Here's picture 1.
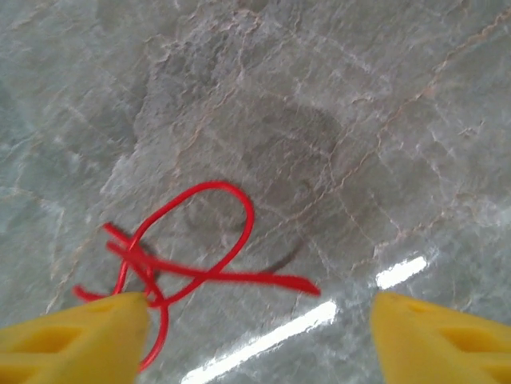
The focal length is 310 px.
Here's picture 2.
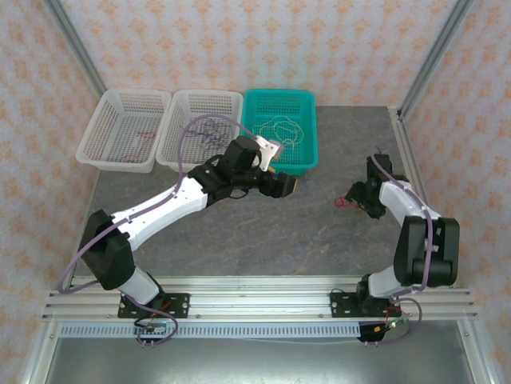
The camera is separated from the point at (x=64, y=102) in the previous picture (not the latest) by 131 millimetres.
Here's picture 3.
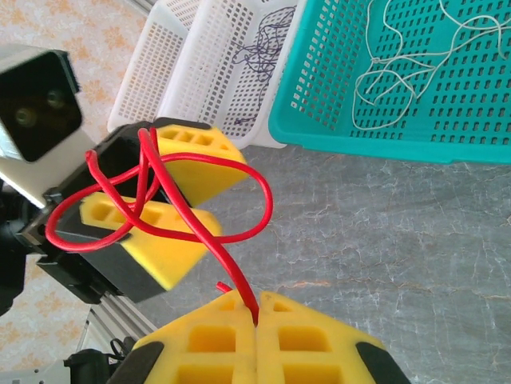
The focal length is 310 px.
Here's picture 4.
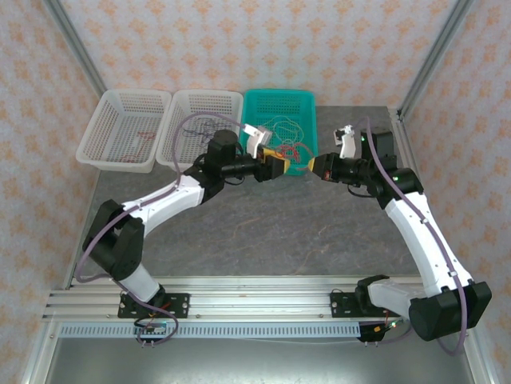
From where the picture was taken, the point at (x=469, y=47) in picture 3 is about 338 millimetres away.
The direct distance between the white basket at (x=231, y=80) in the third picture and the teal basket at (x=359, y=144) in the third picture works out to 400 millimetres.
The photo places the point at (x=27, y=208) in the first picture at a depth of 141 millimetres.
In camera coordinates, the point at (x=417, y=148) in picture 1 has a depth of 117 millimetres.
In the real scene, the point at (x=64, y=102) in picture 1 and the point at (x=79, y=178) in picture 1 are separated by 32 millimetres, point to point.
